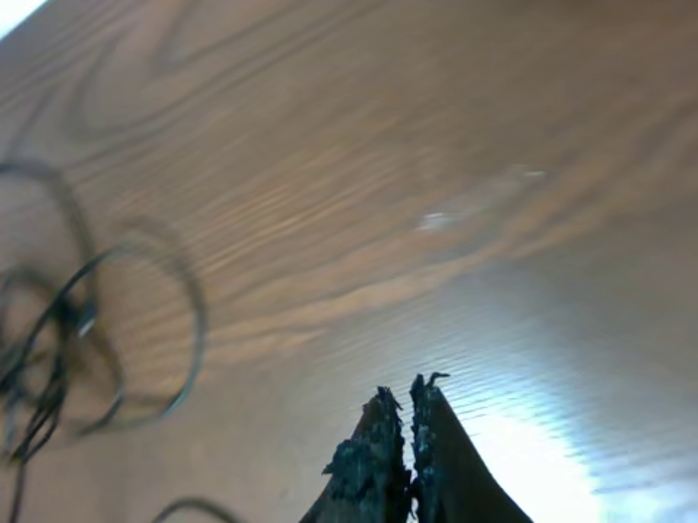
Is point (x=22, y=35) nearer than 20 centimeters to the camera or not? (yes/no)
no

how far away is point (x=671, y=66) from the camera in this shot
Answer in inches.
9.9 inches

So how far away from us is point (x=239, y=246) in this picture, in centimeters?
37.7 centimeters

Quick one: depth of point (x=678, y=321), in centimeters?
26.3 centimeters

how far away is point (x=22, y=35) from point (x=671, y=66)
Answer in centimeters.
51.6 centimeters

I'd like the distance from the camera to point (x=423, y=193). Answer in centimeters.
31.5 centimeters

